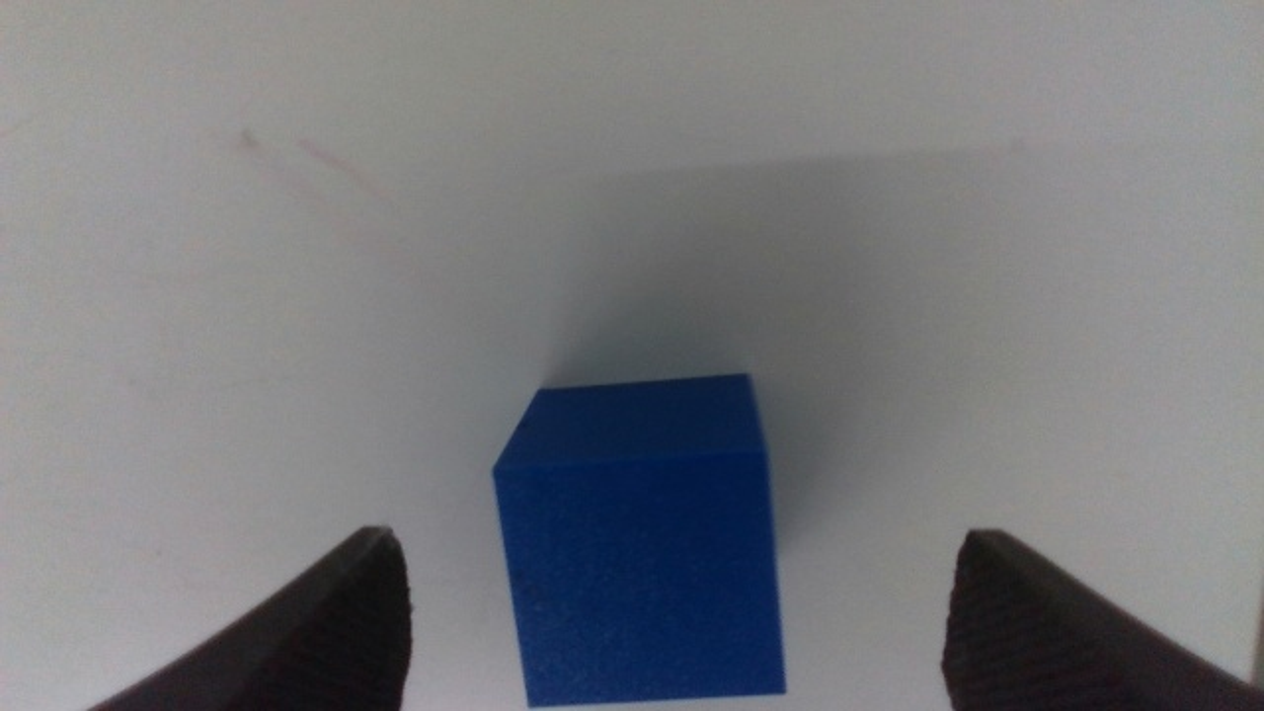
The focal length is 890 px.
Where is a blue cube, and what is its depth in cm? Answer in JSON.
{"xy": [634, 500], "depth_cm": 15.9}
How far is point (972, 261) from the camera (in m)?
0.194
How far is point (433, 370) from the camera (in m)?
0.208
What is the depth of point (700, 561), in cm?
16.1
